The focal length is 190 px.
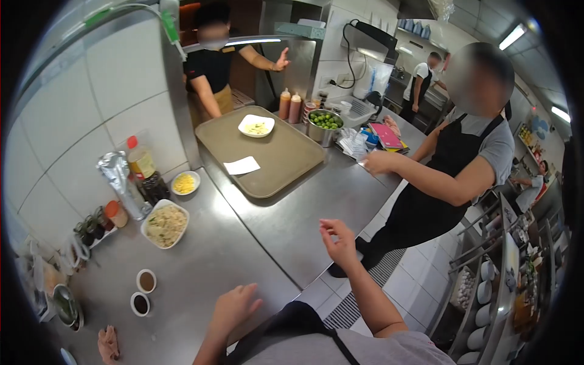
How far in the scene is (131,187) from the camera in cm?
43.5

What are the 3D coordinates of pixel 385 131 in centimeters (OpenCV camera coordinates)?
(56.6, -31.8, 101.5)

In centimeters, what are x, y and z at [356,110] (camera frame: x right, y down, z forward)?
(41.9, -47.5, 111.2)

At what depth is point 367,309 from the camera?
1.040 feet

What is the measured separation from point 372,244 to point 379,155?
81.1cm

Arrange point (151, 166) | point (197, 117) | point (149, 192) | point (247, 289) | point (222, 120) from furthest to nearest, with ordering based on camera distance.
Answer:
point (197, 117) > point (222, 120) > point (149, 192) > point (151, 166) > point (247, 289)

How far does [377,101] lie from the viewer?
109.8 centimetres

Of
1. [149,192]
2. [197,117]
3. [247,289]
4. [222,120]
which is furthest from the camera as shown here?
[197,117]

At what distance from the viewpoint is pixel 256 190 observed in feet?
2.140

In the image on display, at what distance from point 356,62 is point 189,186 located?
1.133 meters

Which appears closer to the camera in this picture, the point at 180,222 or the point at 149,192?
the point at 180,222

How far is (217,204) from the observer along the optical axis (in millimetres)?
601

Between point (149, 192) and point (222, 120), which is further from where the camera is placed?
point (222, 120)

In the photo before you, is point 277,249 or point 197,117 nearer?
point 277,249

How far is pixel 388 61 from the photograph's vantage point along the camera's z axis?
2.235 ft

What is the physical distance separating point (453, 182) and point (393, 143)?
58.3 cm

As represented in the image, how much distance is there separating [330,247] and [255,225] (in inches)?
10.96

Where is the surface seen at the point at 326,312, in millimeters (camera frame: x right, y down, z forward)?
(250, 950, 1124)

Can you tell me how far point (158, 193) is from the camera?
55.2 cm

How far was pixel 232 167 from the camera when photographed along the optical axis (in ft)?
2.232

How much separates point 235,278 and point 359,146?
741mm

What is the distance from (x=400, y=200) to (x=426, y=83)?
2.376 meters

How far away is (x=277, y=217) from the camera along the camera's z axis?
59.9cm
